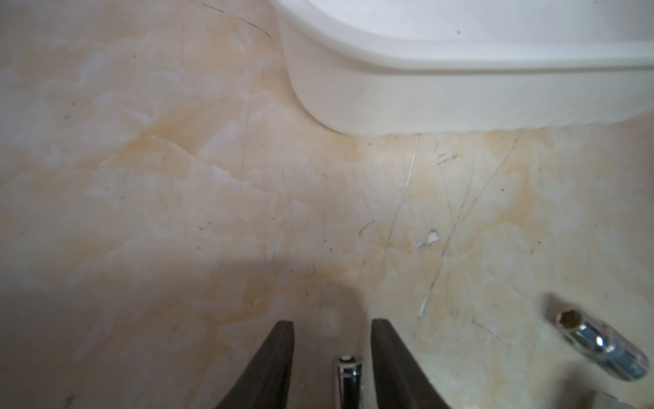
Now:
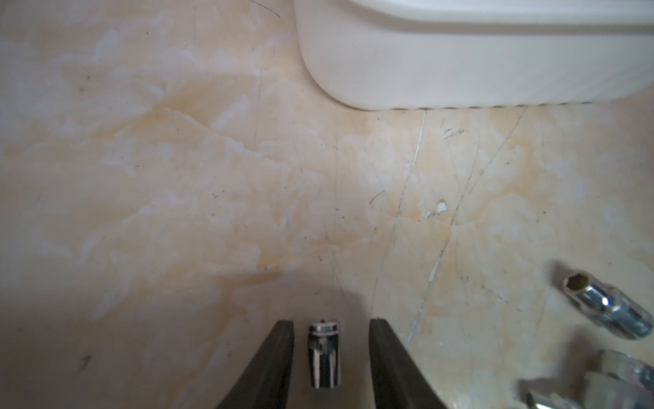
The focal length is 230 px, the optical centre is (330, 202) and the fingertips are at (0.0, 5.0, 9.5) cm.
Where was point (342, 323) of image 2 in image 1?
[330, 362]
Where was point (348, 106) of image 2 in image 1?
[338, 133]
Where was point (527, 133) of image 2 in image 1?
[523, 157]
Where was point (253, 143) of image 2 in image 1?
[240, 172]
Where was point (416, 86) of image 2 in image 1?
[405, 118]
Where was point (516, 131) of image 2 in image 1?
[512, 155]
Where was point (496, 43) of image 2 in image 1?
[484, 84]
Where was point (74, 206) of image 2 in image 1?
[58, 240]
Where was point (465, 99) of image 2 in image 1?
[458, 126]
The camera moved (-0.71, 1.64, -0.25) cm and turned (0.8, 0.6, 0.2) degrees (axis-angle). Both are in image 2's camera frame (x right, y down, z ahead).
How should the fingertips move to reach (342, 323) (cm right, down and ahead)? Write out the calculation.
Same point in image 1: (330, 362)
Lens distortion: small
Without the rotation = (330, 362) rotated by (-0.8, -0.6, -0.2) degrees = (328, 367)
Disparity in y = 367 - 323 = 44 px
Pixels from centre = 367 - 202 = 165 px
Depth = (focal length · move down - pixels from centre · move ahead) / disparity = (230 · 1.64 - 165 · (-0.25)) / 44 = (377.2 - (-41.25)) / 44 = 418.45 / 44 = 9.5 cm
Right of the camera ≈ 0.5 cm
Down from the camera ≈ 4.7 cm
From the fingertips = (right, down, depth) - fingertips = (0.5, 4.7, 9.5) - (0.0, 5.0, 9.5) = (0.5, -0.3, 0.0) cm
Would closing now pinch that exact spot? yes
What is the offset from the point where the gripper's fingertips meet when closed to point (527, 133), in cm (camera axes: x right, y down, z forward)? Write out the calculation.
Same point in image 1: (523, 157)
Lens distortion: small
Without the rotation = (523, 157) rotated by (-0.8, -0.6, -0.2) degrees = (518, 160)
Disparity in y = 160 - 133 = 27 px
Pixels from centre = 160 - 202 = -42 px
Depth = (focal length · move down - pixels from centre · move ahead) / disparity = (230 · 1.64 - (-42) · (-0.25)) / 27 = (377.2 - 10.5) / 27 = 366.7 / 27 = 13.6 cm
Right of the camera ≈ 11.7 cm
Down from the camera ≈ -3.8 cm
From the fingertips = (right, down, depth) - fingertips = (11.7, -3.8, 13.6) - (0.0, 5.0, 9.5) = (11.7, -8.8, 4.1) cm
Would closing now pinch that exact spot? no
